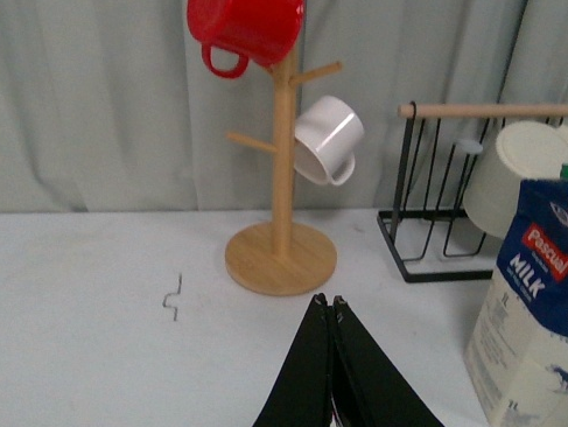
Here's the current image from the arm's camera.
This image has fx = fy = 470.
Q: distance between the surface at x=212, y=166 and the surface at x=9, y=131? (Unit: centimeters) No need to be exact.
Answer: 23
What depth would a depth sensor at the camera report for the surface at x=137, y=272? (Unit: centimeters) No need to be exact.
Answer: 51
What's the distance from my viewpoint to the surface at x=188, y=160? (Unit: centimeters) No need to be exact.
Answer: 56
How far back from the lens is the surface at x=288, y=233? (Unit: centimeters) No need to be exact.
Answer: 50
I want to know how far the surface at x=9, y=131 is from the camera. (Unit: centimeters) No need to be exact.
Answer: 52
